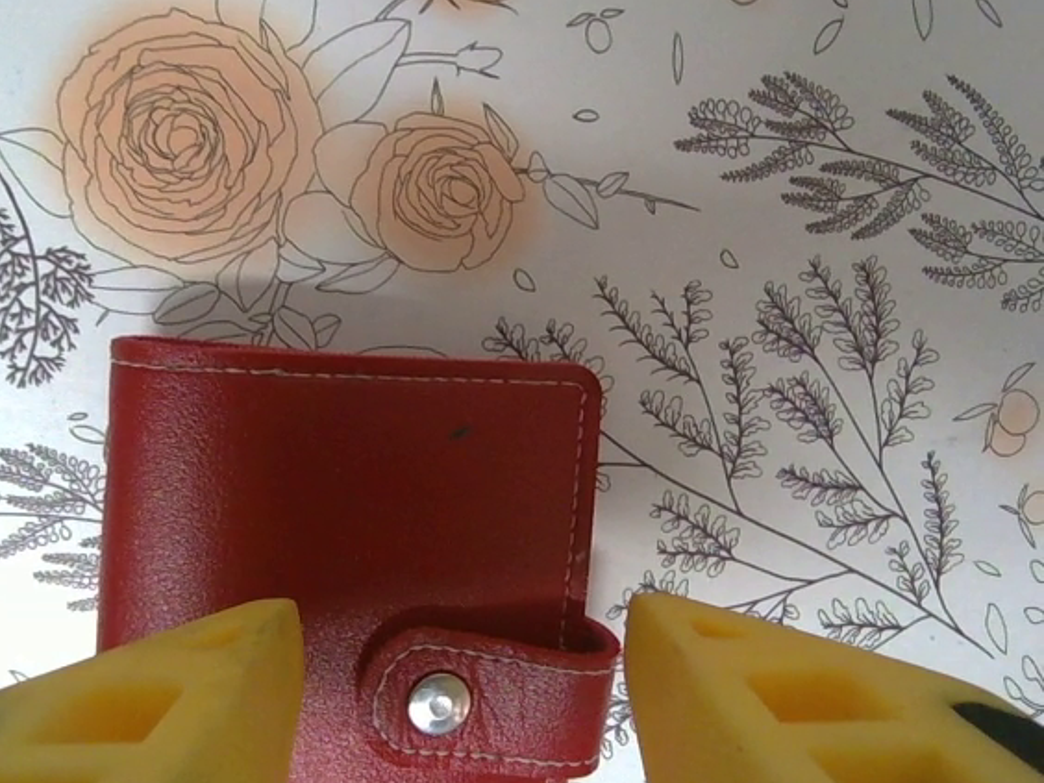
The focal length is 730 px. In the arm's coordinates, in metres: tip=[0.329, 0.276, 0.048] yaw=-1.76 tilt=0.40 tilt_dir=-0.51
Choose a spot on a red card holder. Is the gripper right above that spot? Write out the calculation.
Red card holder: at (404, 495)
Going straight down, the gripper lands at: (459, 611)
Offset right in the image ≈ -0.007 m
Offset up in the image ≈ 0.017 m
Image right, in the arm's axes = (cos(yaw), sin(yaw)) = (cos(-1.76), sin(-1.76)) = (-0.188, -0.982)
Image up, in the arm's axes = (-sin(yaw), cos(yaw)) = (0.982, -0.188)
Move = offset right × image right + offset up × image up = -0.007 × (-0.188, -0.982) + 0.017 × (0.982, -0.188) = (0.018, 0.004) m
Goal = tip + move = (0.329, 0.276) + (0.018, 0.004) = (0.347, 0.280) m
Length of the move = √(0.018² + 0.004²) = 0.018 m
Lined up (within 0.02 m)? 0.018 < 0.02, so yes
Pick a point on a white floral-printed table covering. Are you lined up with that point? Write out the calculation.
White floral-printed table covering: at (704, 156)
Going straight down, the gripper lands at: (459, 611)
Offset right in the image ≈ 0.048 m
Offset up in the image ≈ 0.067 m
Image right, in the arm's axes = (cos(yaw), sin(yaw)) = (cos(-1.76), sin(-1.76)) = (-0.188, -0.982)
Image up, in the arm's axes = (-sin(yaw), cos(yaw)) = (0.982, -0.188)
Move = offset right × image right + offset up × image up = 0.048 × (-0.188, -0.982) + 0.067 × (0.982, -0.188) = (0.057, -0.060) m
Goal = tip + move = (0.329, 0.276) + (0.057, -0.060) = (0.386, 0.216) m
Length of the move = √(0.057² + (-0.060)²) = 0.083 m
Lined up (within 0.02 m)? 0.083 ≥ 0.02, so no
